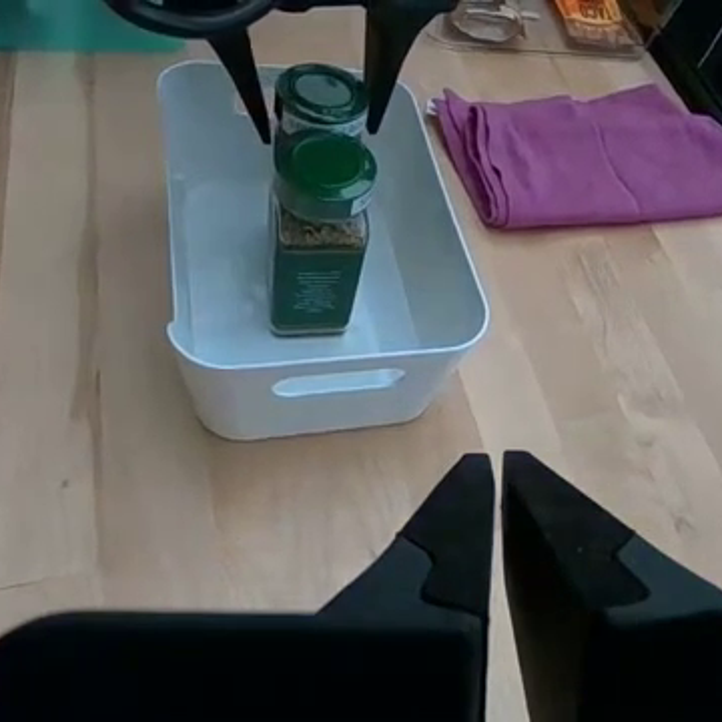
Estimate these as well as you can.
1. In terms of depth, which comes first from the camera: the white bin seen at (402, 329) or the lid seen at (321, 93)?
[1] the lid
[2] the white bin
1
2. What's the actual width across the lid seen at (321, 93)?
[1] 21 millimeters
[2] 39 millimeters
2
